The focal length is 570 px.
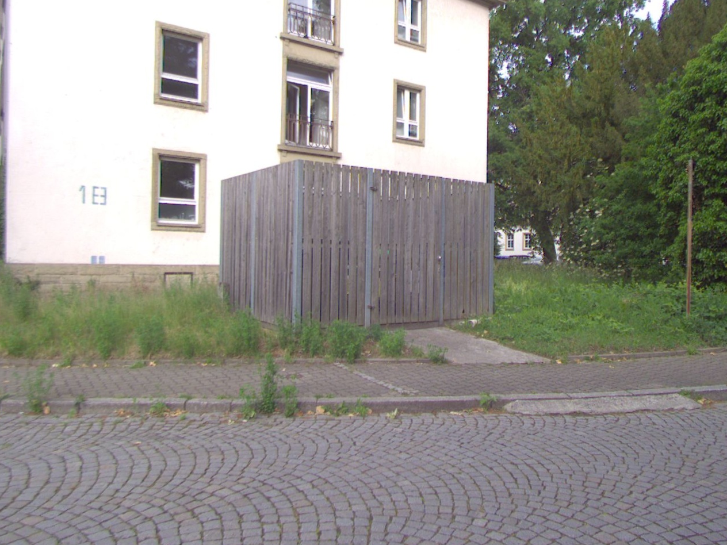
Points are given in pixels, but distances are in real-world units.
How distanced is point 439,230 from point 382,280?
1436mm

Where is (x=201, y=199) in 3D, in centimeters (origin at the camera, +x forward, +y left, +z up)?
(1707, 481, 210)

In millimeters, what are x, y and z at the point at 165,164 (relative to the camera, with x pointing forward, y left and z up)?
(19660, 6775, 3567)

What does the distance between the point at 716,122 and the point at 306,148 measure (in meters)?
11.6

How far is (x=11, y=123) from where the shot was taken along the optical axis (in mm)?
14456

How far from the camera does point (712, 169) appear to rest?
12437 millimetres

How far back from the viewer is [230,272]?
10629mm

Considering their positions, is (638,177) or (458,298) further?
(638,177)

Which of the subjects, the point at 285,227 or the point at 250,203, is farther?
the point at 250,203

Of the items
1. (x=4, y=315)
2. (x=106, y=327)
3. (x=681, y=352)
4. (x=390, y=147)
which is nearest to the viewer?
(x=106, y=327)

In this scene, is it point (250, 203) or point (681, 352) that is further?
point (250, 203)

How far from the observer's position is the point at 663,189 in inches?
549

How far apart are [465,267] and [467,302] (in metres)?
0.61

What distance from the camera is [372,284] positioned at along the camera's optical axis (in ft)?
29.7

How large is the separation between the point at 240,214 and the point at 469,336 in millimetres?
4506

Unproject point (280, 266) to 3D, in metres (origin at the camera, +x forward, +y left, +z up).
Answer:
(8.80, 1.26, 0.09)

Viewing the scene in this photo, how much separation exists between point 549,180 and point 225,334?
18939 millimetres

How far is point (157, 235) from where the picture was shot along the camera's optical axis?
16.5 m

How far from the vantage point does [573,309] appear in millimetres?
9990

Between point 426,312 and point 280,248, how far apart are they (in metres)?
2.69

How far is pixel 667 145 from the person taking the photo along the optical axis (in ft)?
46.0

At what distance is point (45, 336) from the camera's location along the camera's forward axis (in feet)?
26.1

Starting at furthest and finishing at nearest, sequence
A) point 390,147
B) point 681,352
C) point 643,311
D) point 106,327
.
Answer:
point 390,147
point 643,311
point 681,352
point 106,327
